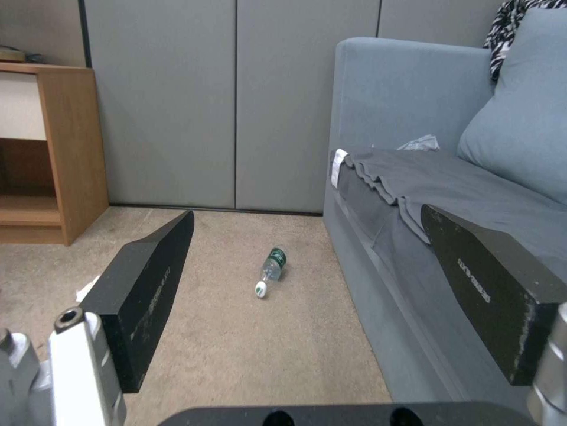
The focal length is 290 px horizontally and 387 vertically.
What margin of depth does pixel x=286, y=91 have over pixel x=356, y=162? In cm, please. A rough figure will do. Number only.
32
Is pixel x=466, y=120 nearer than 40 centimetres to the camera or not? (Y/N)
N
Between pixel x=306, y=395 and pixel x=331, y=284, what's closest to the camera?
pixel x=306, y=395
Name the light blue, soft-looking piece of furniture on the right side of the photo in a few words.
A sofa
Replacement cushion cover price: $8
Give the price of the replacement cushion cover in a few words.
$8
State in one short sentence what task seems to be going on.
The gripper seems to be approaching a plastic bottle on the floor to pick it up.
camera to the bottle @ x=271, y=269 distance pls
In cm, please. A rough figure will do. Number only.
88
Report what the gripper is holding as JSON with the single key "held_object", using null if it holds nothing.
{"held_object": null}
